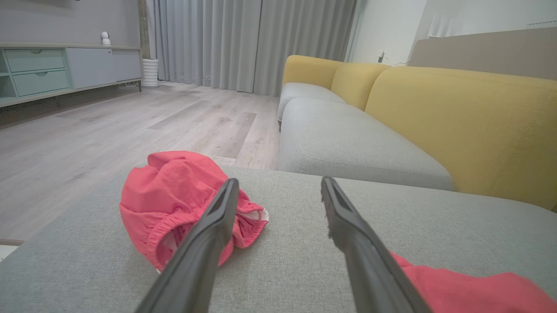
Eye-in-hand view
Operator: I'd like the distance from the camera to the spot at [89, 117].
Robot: 160.3 centimeters.
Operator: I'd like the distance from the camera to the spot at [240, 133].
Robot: 174.5 centimeters.
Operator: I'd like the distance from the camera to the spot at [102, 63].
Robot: 191.3 centimeters.
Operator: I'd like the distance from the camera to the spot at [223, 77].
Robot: 355.7 centimeters.
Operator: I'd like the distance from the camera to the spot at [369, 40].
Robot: 245.4 centimeters.
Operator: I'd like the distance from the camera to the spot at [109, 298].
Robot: 19.2 centimeters.
